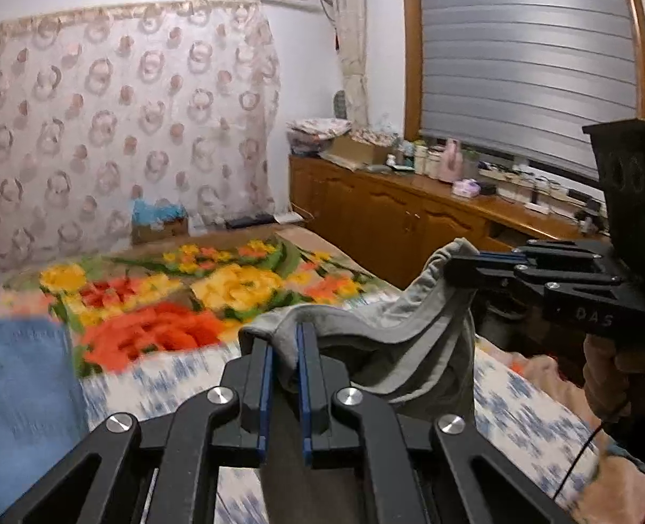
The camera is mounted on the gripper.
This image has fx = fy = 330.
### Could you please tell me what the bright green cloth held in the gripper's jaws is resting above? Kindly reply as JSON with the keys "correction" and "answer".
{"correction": "The cloth held in the jaws is grey, not bright green.", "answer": "It is above a bed."}

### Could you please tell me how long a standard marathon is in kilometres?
About 42.2 kilometres.

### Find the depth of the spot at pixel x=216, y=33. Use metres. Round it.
Estimated at 1.7 metres.

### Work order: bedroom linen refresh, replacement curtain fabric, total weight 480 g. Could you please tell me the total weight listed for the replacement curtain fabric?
The listed total weight is 480 g.

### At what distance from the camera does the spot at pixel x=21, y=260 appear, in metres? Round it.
I'd estimate 1.4 metres.

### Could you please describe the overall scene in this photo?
The photo shows a bedroom where a black gripper is holding a piece of grey fabric above a bed with colourful floral bedding. A brown wooden cabinet with assorted items on top stands along the far side, near a window with a closed grey covering. A pale patterned curtain hangs on the left, and part of another black gripper is visible on the right.

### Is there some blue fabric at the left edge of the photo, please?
Yes, there is blue fabric at the left edge.

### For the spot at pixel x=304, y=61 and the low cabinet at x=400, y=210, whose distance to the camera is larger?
The spot at pixel x=304, y=61 is more distant.

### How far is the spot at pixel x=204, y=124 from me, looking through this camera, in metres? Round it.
The camera is 1.9 metres from the spot at pixel x=204, y=124.

